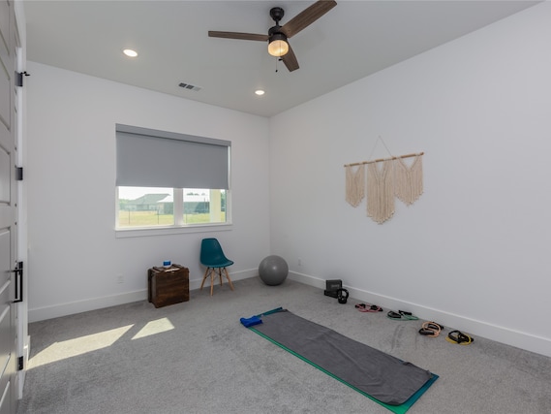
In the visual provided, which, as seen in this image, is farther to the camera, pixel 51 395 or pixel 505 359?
pixel 505 359

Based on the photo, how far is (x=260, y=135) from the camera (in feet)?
17.7

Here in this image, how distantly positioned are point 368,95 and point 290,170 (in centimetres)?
177

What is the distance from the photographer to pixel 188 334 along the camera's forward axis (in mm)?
2964

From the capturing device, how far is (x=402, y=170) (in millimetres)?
3465

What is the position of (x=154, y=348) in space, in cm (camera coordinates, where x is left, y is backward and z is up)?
(114, -267, -133)

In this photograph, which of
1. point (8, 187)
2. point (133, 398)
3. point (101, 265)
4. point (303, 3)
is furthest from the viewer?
point (101, 265)

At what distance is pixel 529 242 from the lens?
258 centimetres

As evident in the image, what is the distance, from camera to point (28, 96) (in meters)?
3.28

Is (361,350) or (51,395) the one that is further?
(361,350)

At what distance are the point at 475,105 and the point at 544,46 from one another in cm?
63

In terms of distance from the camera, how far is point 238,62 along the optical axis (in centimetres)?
337

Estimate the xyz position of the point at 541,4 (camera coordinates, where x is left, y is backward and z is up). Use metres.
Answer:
(-2.32, -2.48, 1.76)

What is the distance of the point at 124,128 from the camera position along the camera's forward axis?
12.8 ft

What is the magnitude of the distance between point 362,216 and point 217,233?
93.8 inches

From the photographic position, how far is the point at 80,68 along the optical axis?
11.3 feet

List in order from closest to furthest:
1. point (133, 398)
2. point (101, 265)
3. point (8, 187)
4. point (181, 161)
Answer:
point (8, 187) → point (133, 398) → point (101, 265) → point (181, 161)

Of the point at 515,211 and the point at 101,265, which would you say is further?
the point at 101,265

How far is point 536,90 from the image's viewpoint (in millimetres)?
2539

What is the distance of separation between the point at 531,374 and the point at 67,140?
5187 mm

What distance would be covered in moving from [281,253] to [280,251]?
1.7 inches

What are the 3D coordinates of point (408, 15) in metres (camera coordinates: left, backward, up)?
(-1.21, -2.59, 1.75)

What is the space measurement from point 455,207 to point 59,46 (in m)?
4.52
